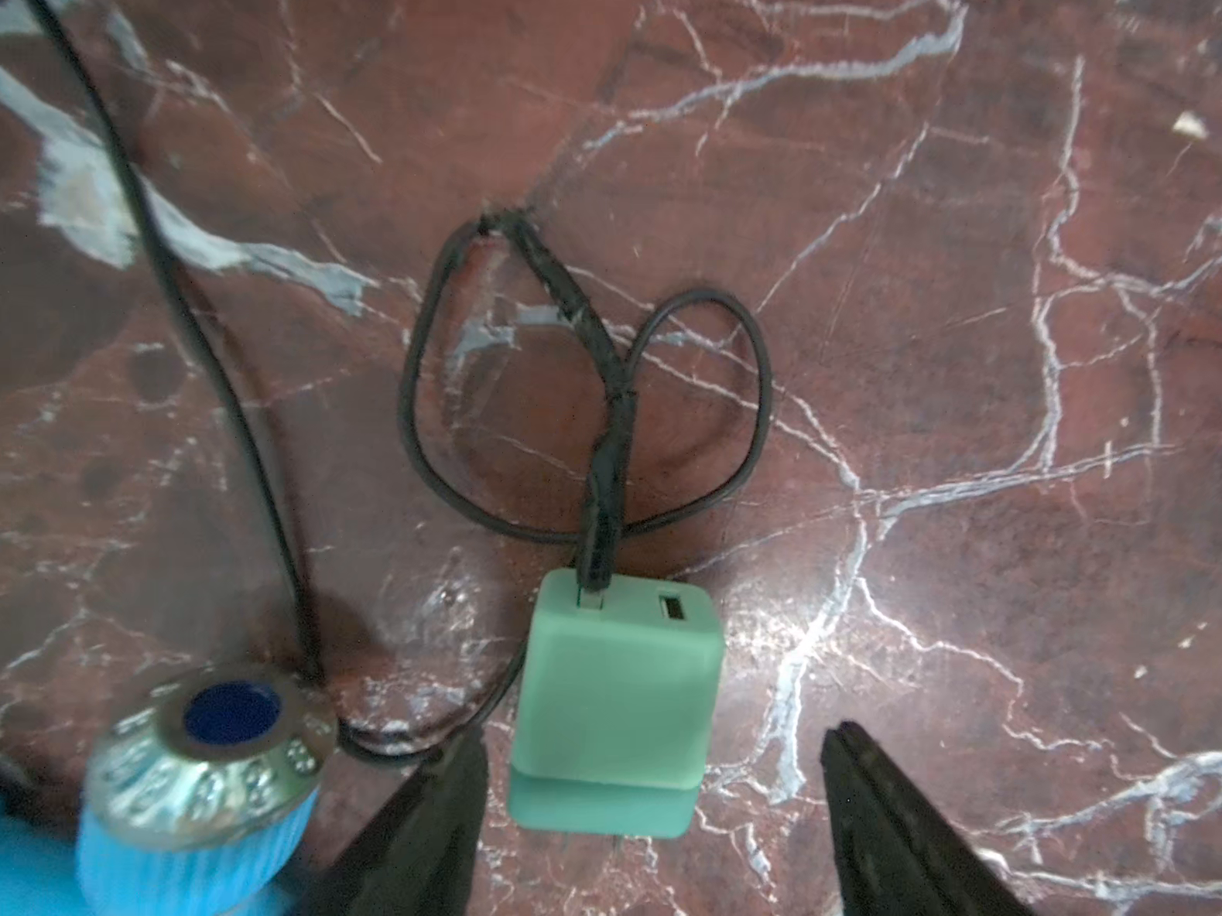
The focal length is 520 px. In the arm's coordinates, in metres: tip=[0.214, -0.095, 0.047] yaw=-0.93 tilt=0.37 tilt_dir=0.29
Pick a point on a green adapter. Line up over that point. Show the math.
Green adapter: at (611, 746)
Going straight down, the gripper lands at: (647, 707)
Error right in the picture ≈ -0.008 m
Error up in the picture ≈ -0.008 m
Picture right, in the arm's axes = (cos(yaw), sin(yaw)) = (cos(-0.93), sin(-0.93)) = (0.598, -0.802)
Picture up, in the arm's axes = (-sin(yaw), cos(yaw)) = (0.802, 0.598)
Move = error right · picture right + error up · picture up = -0.008 · (0.598, -0.802) + (-0.008) · (0.802, 0.598) = (-0.011, 0.002) m
New position = tip + move = (0.214, -0.095) + (-0.011, 0.002) = (0.203, -0.093) m
Distance to move = √((-0.011)² + 0.002²) = 0.011 m
Already lined up (within 0.02 m)? 0.011 < 0.02, so yes
